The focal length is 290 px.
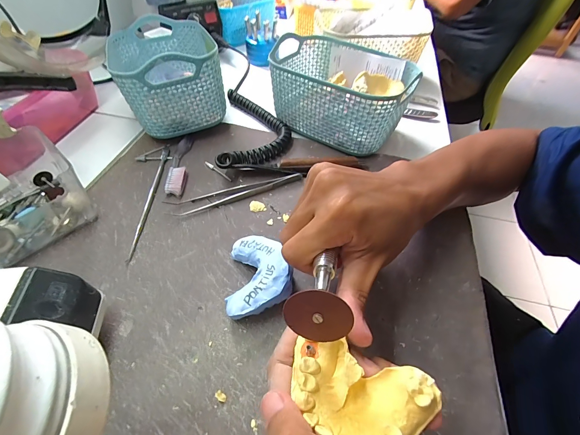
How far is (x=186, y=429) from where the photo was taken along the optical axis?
184mm

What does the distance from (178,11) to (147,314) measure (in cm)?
46.2

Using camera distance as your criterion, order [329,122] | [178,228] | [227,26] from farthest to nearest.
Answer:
[227,26]
[329,122]
[178,228]

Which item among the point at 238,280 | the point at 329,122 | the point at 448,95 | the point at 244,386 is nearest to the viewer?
the point at 244,386

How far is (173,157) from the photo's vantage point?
342mm

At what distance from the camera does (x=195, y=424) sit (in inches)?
7.30

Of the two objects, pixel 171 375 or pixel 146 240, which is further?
pixel 146 240

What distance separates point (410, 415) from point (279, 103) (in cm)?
33.6

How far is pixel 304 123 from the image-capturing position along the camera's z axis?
361 millimetres

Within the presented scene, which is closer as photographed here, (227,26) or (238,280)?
(238,280)

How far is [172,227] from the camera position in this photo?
281 mm

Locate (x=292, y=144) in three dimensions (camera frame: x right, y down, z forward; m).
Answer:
(0.003, -0.092, 0.367)

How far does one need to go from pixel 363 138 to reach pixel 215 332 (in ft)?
0.826

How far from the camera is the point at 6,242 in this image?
0.242 m

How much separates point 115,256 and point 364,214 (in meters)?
0.219

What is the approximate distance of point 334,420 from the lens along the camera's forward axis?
5.38 inches

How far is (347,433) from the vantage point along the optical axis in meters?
0.132

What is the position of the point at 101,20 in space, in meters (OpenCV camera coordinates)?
(-0.235, -0.247, 0.364)

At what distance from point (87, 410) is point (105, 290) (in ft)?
0.559

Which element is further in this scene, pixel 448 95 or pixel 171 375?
pixel 448 95

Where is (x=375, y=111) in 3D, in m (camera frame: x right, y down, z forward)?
(0.088, -0.110, 0.302)

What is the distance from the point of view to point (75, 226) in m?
0.274

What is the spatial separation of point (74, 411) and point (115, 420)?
0.129 m
